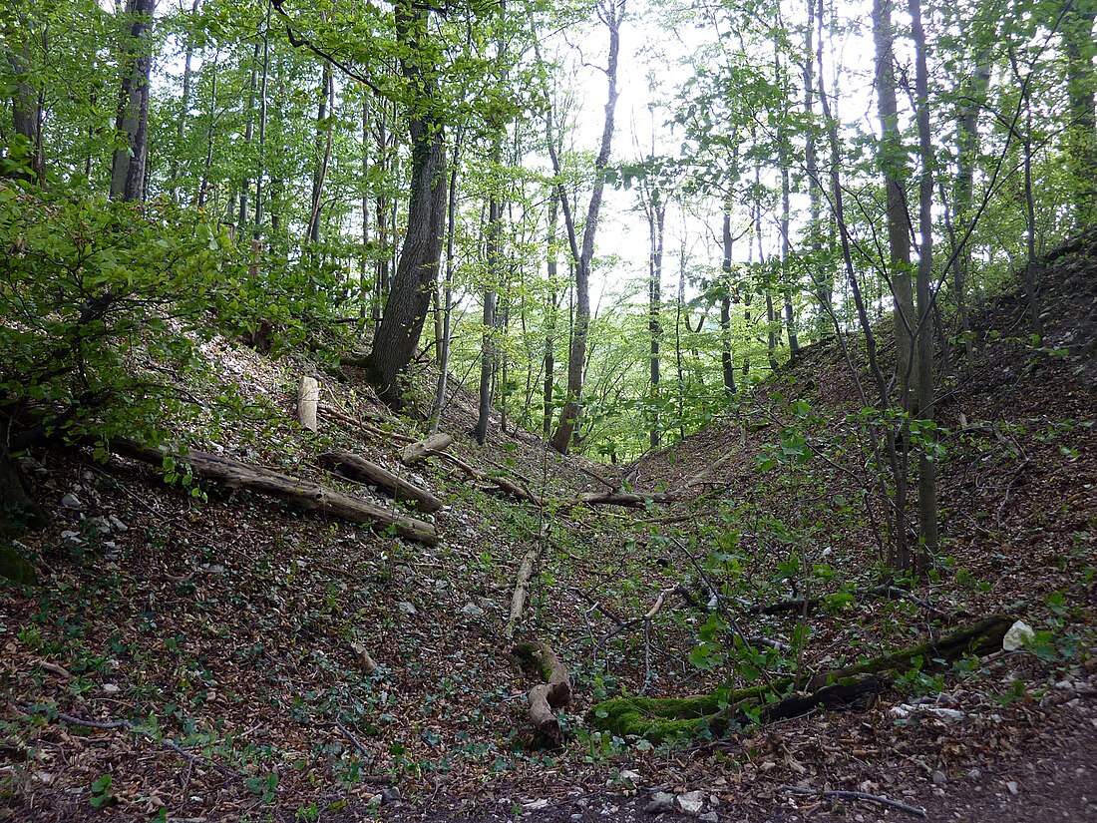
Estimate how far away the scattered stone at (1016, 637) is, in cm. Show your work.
Opposite edges: (1003, 637), (1034, 637)
True size ~ 18.5 cm
Size in pixels = 1034 - 1003 = 31 px
Focal length ~ 620 px
Depth = focal length * true size / size in pixels = 620 * 18.5 / 31 = 370.0 cm
